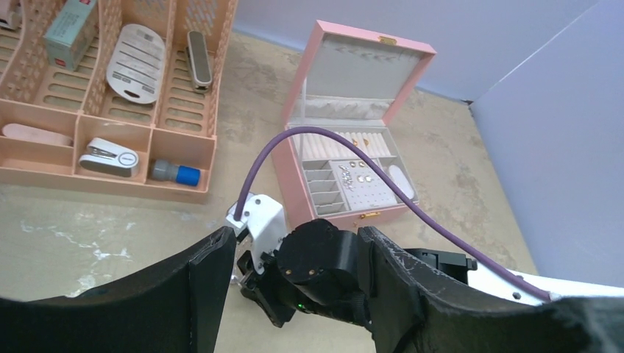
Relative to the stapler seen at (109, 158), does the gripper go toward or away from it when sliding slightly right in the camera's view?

Away from

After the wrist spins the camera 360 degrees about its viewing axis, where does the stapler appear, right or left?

Left

